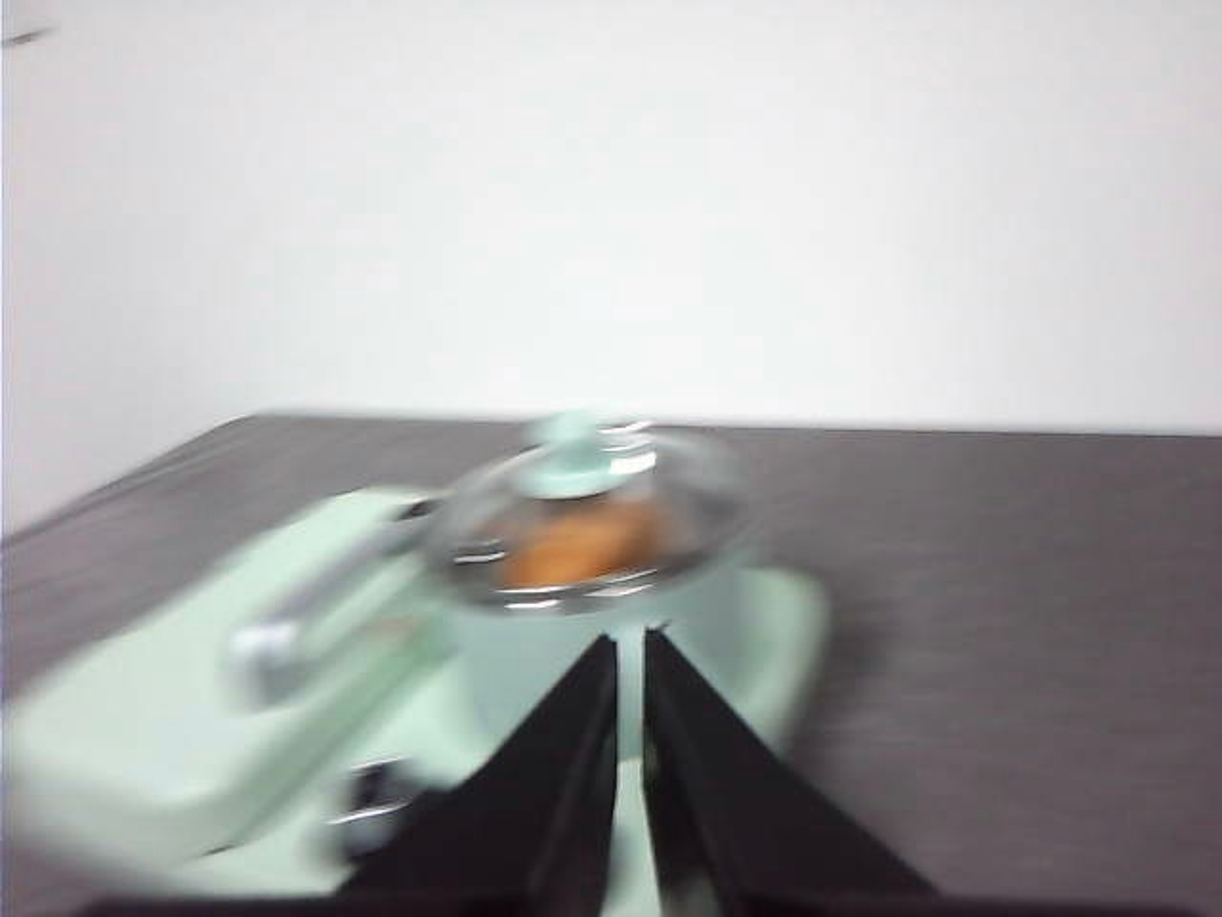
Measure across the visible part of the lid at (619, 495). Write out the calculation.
True size ~ 15.0 cm
Edges: (427, 550), (734, 463)
Size in the image = sqrt((734 - 427)**2 + (550 - 463)**2) = 319 px
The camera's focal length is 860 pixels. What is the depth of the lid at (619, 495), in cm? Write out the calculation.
Distance from the camera = focal length * true size / size in the image = 860 * 15.0 / 319 = 40.4 cm
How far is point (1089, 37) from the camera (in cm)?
58.8
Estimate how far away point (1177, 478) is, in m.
0.610
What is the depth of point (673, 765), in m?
0.090
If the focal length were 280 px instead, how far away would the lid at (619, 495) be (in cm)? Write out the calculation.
Distance from the camera = focal length * true size / size in the image = 280 * 15.0 / 319 = 13.2 cm
